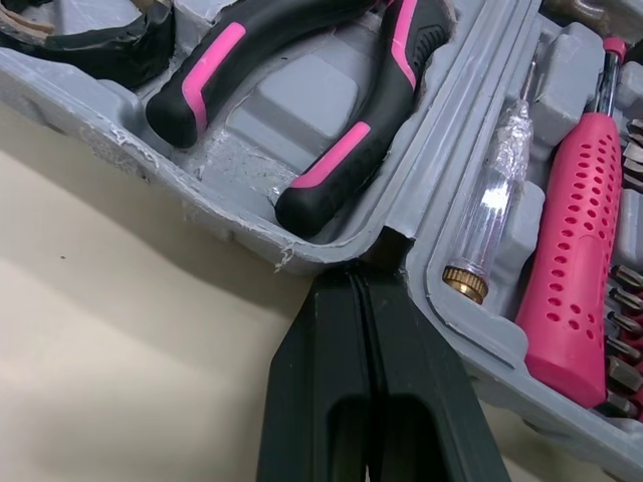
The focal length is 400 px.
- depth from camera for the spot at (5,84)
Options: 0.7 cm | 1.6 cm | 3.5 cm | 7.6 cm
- 7.6 cm
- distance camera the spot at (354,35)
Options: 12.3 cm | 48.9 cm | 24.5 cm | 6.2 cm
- 12.3 cm
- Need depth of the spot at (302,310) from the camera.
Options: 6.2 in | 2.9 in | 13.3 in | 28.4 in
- 2.9 in
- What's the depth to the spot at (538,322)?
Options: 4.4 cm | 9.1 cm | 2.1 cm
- 9.1 cm
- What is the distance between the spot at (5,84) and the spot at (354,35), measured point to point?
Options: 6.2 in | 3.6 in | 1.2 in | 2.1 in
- 3.6 in
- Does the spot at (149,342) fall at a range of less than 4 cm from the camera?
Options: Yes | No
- No
